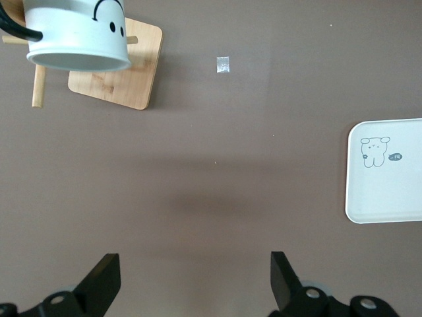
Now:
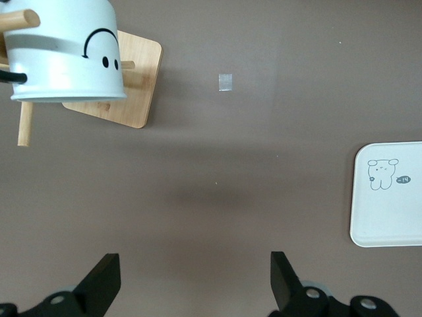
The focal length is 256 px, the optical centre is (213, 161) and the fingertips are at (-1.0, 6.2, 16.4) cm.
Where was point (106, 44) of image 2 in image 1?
[113, 11]
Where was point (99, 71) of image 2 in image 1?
[107, 34]
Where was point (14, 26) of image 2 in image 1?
out of view
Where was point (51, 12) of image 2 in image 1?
out of view
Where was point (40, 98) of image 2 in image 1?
[53, 58]
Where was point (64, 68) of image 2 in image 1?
[76, 27]
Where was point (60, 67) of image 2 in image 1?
[72, 26]
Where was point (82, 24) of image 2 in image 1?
out of view
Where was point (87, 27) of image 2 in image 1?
out of view
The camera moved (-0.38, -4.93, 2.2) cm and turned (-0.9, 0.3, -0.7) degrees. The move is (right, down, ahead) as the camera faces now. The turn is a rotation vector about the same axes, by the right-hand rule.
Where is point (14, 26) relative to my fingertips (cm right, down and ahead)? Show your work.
In image 1: out of view, so can't triangulate
Estimated depth ≈ 16.3 cm
Right of the camera = (x − centre x) × depth ÷ focal length = (14 − 213) × 16.3 ÷ 256 = -12.7 cm
Down from the camera = (y − centre y) × depth ÷ focal length = (26 − 161) × 16.3 ÷ 256 = -8.6 cm
From the fingertips = (right, down, depth) − fingertips = (-12.7, -8.6, 16.3) − (-1.0, 6.2, 16.4) = (-11.7, -14.8, -0.1) cm
Between the fingers? no
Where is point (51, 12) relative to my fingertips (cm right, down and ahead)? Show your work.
In image 1: out of view, so can't triangulate
Estimated depth ≈ 18.4 cm
Right of the camera ≈ -11.8 cm
Down from the camera ≈ -10.8 cm
From the fingertips = (right, down, depth) − fingertips = (-11.8, -10.8, 18.4) − (-1.0, 6.2, 16.4) = (-10.8, -17.0, 2.0) cm
Between the fingers? no
